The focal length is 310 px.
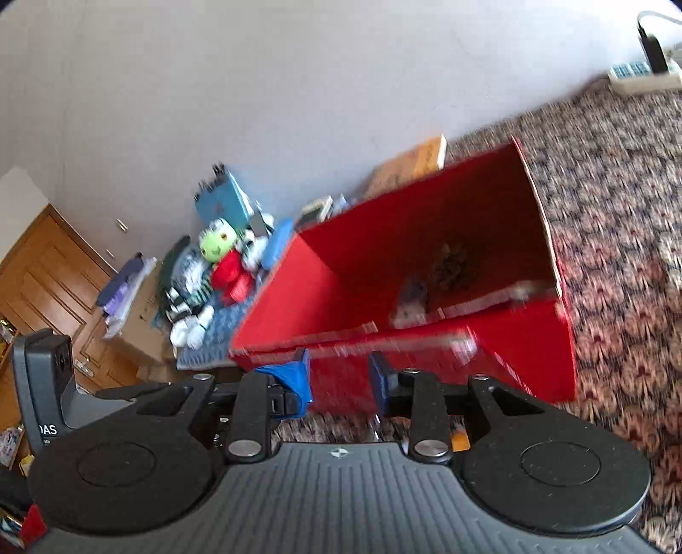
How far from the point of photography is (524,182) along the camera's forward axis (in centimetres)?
24.7

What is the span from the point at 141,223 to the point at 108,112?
1.985 ft

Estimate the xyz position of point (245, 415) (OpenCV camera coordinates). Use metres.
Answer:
(-0.022, 0.032, 0.067)

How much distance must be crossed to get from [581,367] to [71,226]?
2746mm

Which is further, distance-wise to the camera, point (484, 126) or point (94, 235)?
point (94, 235)

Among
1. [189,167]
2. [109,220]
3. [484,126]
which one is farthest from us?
[109,220]

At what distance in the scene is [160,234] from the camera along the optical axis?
131.4 cm

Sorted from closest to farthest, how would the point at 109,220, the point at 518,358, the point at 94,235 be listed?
the point at 518,358, the point at 109,220, the point at 94,235

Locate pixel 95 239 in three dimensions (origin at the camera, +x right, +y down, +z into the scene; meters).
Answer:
(-1.691, -0.267, 1.707)

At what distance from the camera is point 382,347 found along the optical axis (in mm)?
177

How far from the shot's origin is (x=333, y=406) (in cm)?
29.8

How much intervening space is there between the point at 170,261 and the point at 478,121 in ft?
3.139

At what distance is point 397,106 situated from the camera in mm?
597

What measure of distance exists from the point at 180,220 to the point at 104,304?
464mm

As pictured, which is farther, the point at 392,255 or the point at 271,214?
the point at 271,214

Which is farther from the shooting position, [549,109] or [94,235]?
[94,235]

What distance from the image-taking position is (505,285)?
0.950 ft

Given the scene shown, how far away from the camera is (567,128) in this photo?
0.375 metres

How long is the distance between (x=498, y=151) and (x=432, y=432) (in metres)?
0.257

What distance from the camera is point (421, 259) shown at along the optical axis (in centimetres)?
36.0

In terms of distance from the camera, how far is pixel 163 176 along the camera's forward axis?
3.293ft

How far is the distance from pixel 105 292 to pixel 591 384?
1362 mm

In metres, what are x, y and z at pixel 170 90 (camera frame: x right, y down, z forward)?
(-0.497, -0.547, 0.715)
